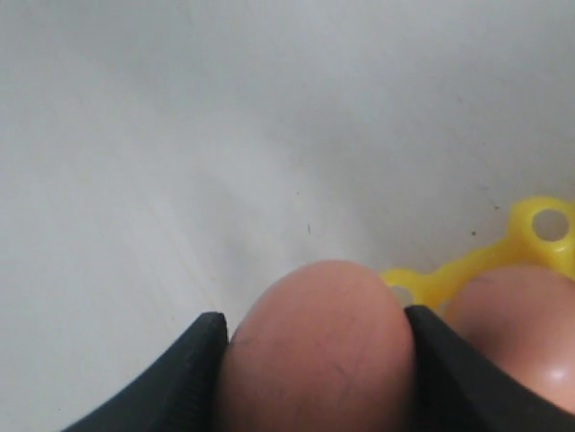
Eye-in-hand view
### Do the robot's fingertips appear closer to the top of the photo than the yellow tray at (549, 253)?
No.

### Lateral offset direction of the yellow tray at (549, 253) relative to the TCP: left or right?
Easy: right.

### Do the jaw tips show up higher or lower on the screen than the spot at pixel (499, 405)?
In the shot, the jaw tips appear higher than the spot at pixel (499, 405).

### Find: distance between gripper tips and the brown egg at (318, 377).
Something like 32 millimeters.

